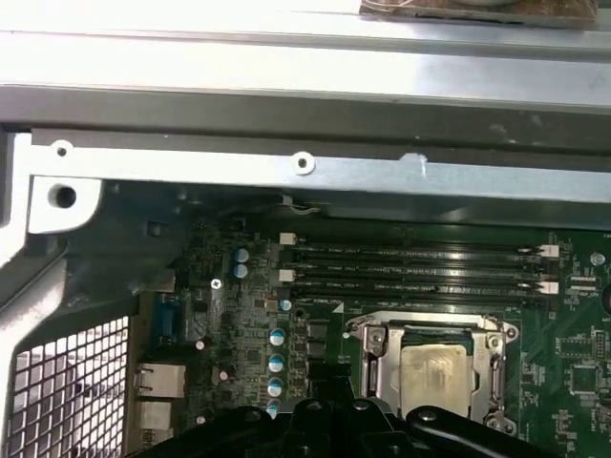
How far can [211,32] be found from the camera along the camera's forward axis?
25.8 cm

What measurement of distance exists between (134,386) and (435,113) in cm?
19.0

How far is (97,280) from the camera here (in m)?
0.119

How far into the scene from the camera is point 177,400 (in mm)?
201

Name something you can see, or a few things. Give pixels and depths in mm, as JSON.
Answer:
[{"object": "cover plate", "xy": [431, 327], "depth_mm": 221}]

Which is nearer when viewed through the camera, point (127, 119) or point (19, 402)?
point (127, 119)

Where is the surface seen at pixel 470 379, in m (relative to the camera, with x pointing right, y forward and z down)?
(0.096, 0.216, 0.084)

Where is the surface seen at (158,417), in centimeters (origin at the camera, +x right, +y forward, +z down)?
(-7.5, 19.3, 9.5)

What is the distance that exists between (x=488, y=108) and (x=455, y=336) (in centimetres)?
17.4

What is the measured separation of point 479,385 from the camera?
0.706ft

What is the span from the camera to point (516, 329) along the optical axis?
22.4 centimetres

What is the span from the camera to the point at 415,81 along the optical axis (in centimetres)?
25.8

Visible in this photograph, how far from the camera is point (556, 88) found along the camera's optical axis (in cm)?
25.8

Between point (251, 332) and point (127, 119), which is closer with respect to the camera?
point (127, 119)

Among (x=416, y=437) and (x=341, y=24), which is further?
(x=341, y=24)

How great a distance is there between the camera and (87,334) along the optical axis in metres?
0.151

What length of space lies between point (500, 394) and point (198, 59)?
28.3 cm

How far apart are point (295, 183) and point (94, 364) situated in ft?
0.433
